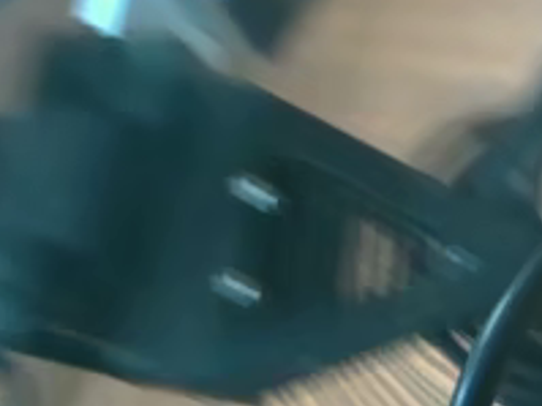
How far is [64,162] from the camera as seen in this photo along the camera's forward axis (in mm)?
184

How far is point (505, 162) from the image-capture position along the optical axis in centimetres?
18.8

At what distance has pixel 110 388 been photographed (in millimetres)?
832

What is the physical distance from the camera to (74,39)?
0.188 m

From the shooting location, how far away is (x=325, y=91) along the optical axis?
2.179ft

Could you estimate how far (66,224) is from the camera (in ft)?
0.602

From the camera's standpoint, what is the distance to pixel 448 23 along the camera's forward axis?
0.536 metres

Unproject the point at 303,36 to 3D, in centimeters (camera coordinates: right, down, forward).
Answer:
(3.0, -14.2, 75.5)

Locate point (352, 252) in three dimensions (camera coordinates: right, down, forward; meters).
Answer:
(0.018, 0.010, 0.190)

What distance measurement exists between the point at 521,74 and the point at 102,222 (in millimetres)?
313

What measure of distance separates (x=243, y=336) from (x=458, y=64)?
359 millimetres

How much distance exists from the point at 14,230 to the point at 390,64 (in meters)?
0.434

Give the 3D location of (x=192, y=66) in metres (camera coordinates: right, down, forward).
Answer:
(-0.016, -0.029, 0.194)

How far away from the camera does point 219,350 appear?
0.182 meters

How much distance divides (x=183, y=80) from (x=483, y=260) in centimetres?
7.3

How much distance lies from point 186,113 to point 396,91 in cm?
38.8

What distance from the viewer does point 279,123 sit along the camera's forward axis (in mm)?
194

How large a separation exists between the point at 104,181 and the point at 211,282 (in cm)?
2.9
